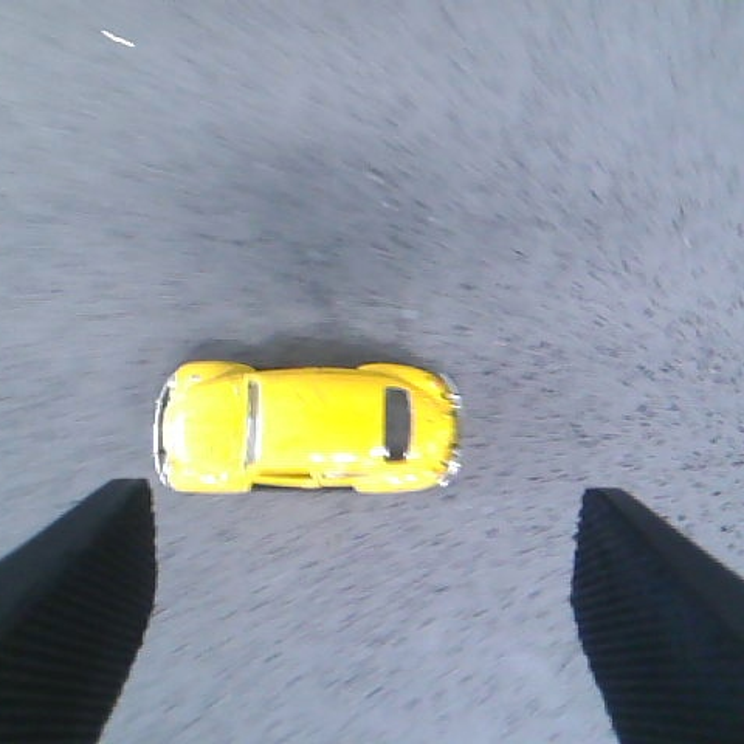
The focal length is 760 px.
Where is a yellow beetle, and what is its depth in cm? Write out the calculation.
Location: (371, 427)
Endpoints: (154, 427), (456, 427)
Span in pixels = 456 - 154 = 302 px
Physical span ~ 10.7 cm
Distance from the camera = focal length * physical span / span in pixels = 760 * 10.7 / 302 = 26.9 cm
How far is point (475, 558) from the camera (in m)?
0.283
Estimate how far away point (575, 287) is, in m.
0.298
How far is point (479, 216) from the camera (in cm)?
30.5
